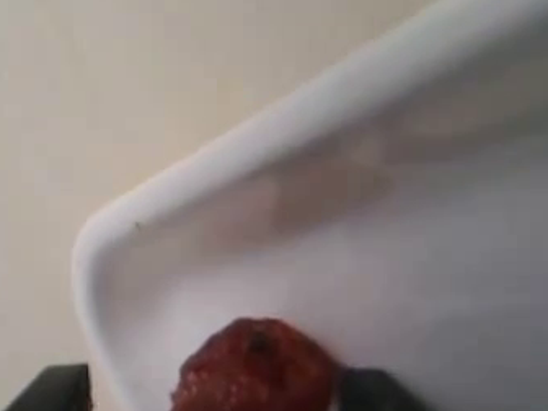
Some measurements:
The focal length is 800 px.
* **tray (x, y):** (186, 183)
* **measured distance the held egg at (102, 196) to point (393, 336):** can't see any held egg
